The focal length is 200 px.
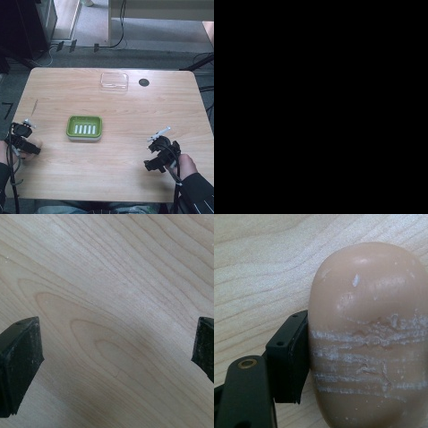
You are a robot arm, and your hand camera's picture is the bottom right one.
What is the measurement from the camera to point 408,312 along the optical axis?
65 millimetres

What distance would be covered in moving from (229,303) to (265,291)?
0.02 metres

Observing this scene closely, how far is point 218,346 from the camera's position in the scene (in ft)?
0.39

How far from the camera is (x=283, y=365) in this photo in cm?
7.0

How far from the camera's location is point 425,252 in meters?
0.09

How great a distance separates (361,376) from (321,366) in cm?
1.5

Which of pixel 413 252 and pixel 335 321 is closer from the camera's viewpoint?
pixel 335 321

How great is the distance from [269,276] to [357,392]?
0.07 metres

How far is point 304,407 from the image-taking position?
0.379ft

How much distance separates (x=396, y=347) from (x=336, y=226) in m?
0.07

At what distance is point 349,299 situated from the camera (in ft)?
0.23

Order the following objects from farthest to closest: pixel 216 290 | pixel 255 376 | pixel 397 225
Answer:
pixel 216 290 > pixel 397 225 > pixel 255 376

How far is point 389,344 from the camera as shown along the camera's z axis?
0.07 meters

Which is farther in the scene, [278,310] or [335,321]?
[278,310]

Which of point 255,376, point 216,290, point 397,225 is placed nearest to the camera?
point 255,376

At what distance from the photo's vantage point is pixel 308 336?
3.18 inches

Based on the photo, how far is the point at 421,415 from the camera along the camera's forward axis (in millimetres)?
73

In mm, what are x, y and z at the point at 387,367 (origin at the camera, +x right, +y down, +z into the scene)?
(23, 16, 67)

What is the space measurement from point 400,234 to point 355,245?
0.03 meters

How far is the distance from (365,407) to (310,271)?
0.07m

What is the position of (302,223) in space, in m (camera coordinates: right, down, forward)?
(-0.009, -0.049, 0.103)

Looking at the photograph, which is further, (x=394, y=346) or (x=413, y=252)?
(x=413, y=252)

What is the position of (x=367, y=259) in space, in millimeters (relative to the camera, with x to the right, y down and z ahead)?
(17, -23, 72)
